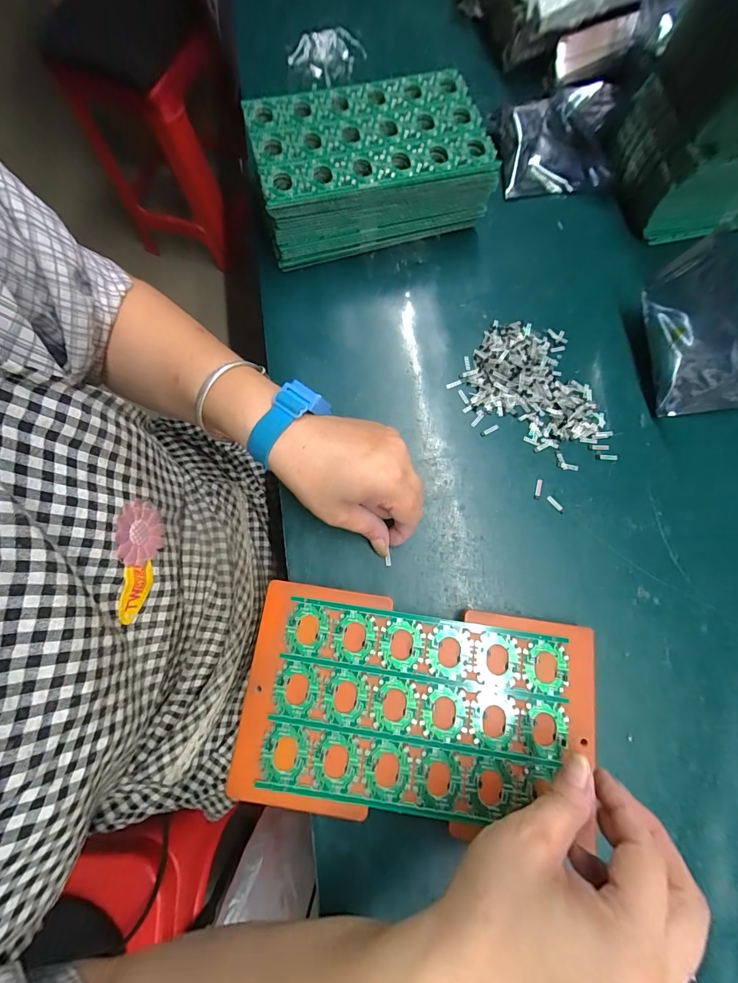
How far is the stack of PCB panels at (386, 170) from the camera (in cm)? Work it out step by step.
Opposite edges: (259, 188), (489, 135)
Physical size ~ 23.0 cm
Apparent size = sqrt((489 - 259)**2 + (188 - 135)**2) = 236 px
Focal length ~ 370 px
Distance from the camera = focal length * physical size / apparent size = 370 * 23.0 / 236 = 36.1 cm
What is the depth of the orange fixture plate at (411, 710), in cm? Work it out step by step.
Opposite edges: (246, 691), (596, 743)
Physical size ~ 24.5 cm
Apparent size = sqrt((596 - 246)**2 + (743 - 691)**2) = 354 px
Distance from the camera = focal length * physical size / apparent size = 370 * 24.5 / 354 = 25.6 cm
